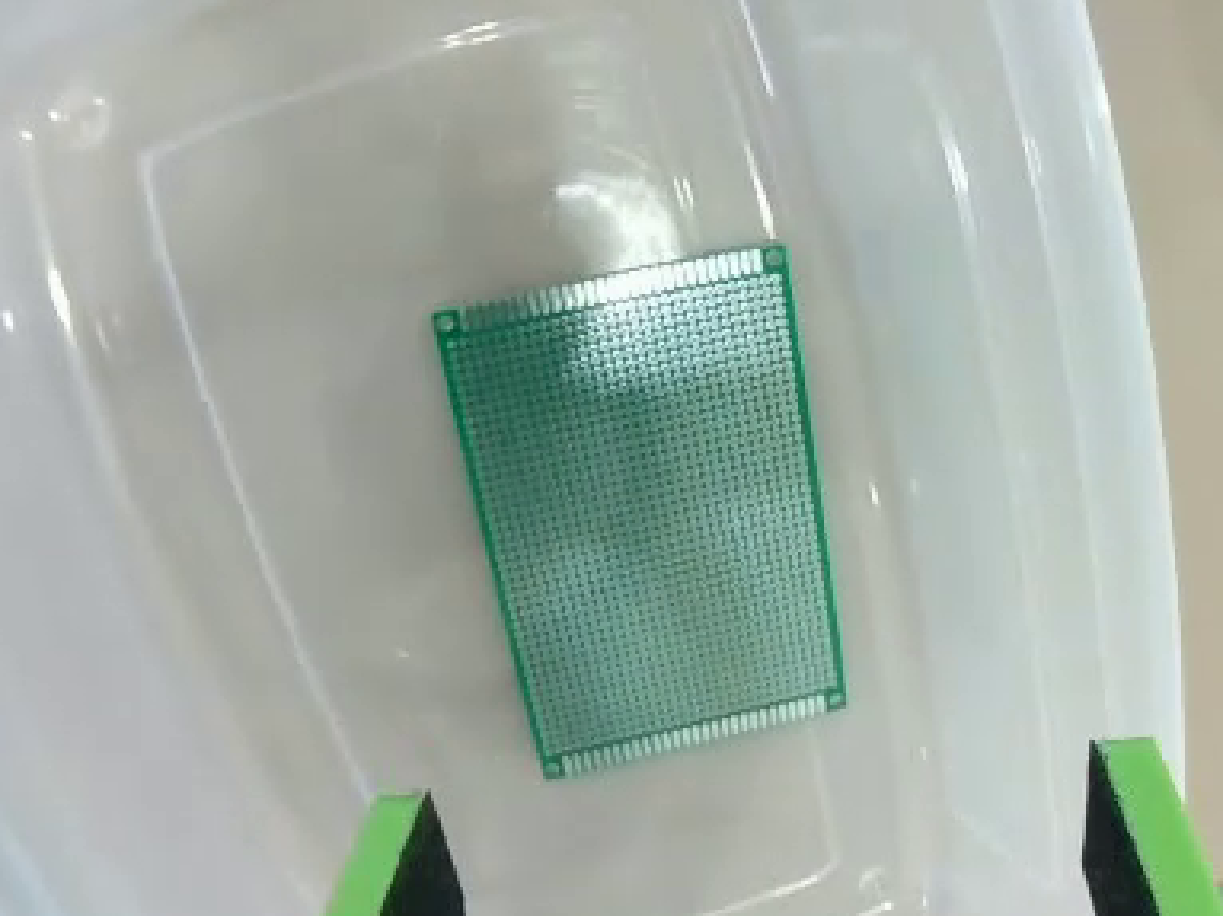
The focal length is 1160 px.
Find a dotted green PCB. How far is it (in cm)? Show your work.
Position in the image: (640, 515)
Opposite edges: (487, 548), (817, 475)
Apparent size = √((817 - 487)² + (548 - 475)²) = 338 px
True size ≈ 8.1 cm
Distance = focal length · true size / apparent size = 1160 · 8.1 / 338 = 27.8 cm
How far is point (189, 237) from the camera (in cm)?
24.0
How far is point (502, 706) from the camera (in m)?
0.282
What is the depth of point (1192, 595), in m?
0.310
